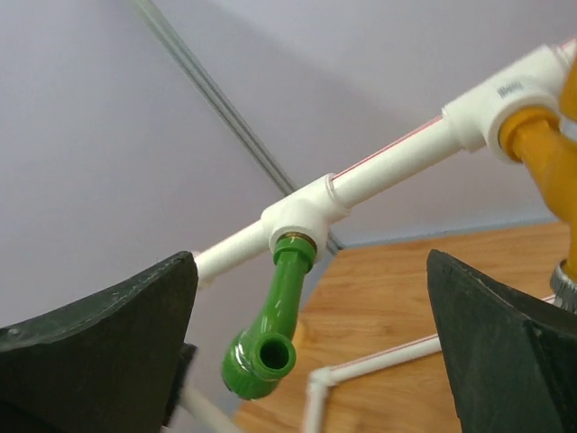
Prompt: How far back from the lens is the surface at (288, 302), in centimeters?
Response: 21.2cm

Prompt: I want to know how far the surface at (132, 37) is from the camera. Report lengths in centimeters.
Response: 86.2cm

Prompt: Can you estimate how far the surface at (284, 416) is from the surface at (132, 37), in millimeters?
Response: 840mm

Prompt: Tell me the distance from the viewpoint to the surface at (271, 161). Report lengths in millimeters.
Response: 996mm

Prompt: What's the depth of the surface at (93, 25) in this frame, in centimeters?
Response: 81.6cm

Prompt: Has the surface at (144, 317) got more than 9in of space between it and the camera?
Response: no

